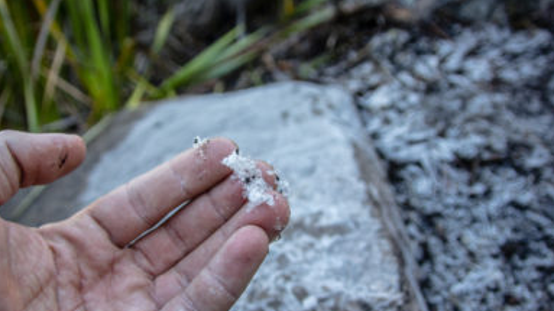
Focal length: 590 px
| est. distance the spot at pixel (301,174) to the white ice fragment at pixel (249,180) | 103 mm. |
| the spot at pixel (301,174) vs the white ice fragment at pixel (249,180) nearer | The white ice fragment at pixel (249,180). |
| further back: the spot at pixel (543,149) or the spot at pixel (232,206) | The spot at pixel (543,149). |
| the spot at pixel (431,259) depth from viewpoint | 393 mm. |
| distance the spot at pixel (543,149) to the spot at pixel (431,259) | 128 mm. |
